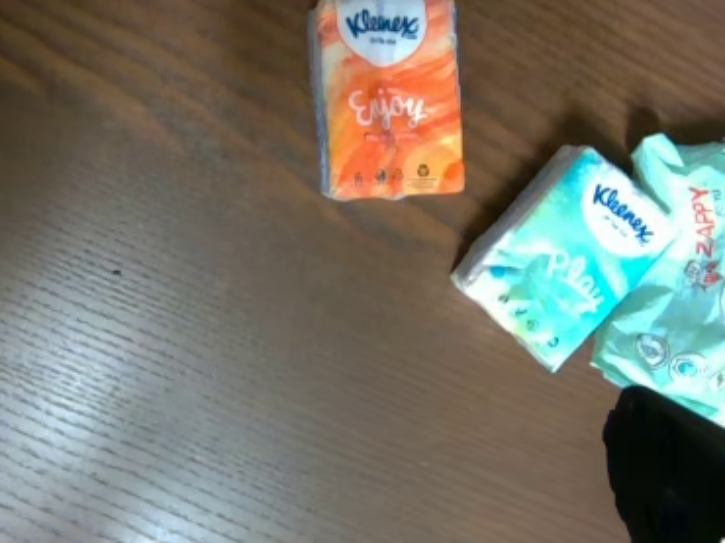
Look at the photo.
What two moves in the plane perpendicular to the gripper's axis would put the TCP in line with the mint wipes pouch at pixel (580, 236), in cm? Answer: 11.1 centimetres to the right, 4.5 centimetres down.
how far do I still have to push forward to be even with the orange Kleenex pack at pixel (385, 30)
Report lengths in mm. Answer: Around 163 millimetres.
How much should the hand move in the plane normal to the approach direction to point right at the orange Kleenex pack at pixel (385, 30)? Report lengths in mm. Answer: 36 millimetres to the right, 26 millimetres up.
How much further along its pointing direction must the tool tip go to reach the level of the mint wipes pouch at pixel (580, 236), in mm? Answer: Around 137 millimetres.
